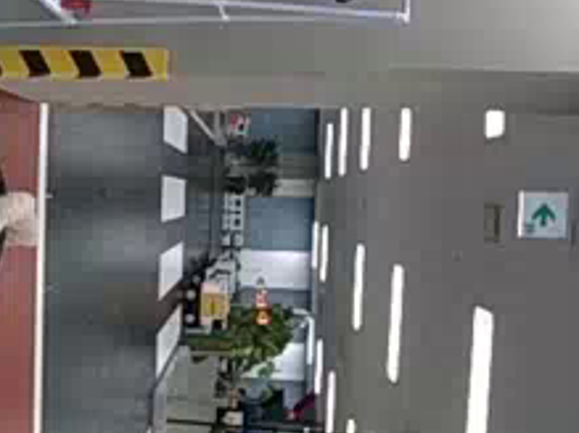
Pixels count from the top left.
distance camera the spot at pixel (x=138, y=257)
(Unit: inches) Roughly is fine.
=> Looks like 215 inches.
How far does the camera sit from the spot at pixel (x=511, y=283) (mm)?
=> Maybe 3753 millimetres.
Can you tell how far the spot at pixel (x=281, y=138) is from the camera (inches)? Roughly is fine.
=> 593 inches or so.
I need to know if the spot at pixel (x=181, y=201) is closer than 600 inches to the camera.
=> Yes.
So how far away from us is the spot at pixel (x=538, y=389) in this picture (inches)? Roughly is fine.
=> The depth is 133 inches.
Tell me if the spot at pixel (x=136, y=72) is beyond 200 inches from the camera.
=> No.
